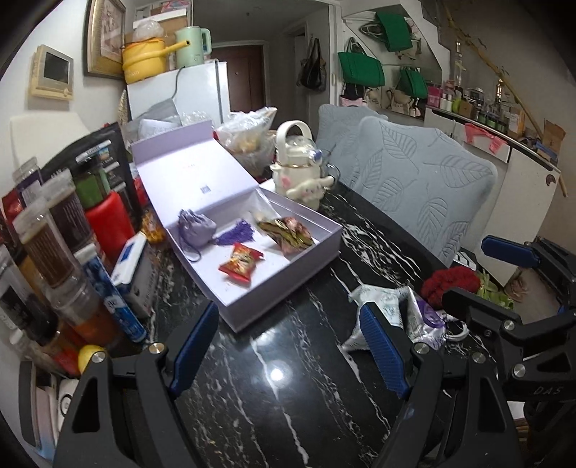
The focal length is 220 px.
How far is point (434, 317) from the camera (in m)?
0.22
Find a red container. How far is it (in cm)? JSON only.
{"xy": [108, 218], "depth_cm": 26.9}
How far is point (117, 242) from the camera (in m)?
0.29
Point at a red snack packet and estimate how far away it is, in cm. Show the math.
Pixel: (241, 265)
Endpoints: (232, 278), (248, 247)
Apparent size = √((248 − 232)² + (278 − 247)²) = 35 px
True size ≈ 5.6 cm
Distance from the camera = focal length × true size / apparent size = 220 × 5.6 / 35 = 35.2 cm
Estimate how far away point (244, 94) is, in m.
3.17
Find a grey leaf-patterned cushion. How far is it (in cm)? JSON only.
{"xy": [414, 172], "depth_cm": 50.3}
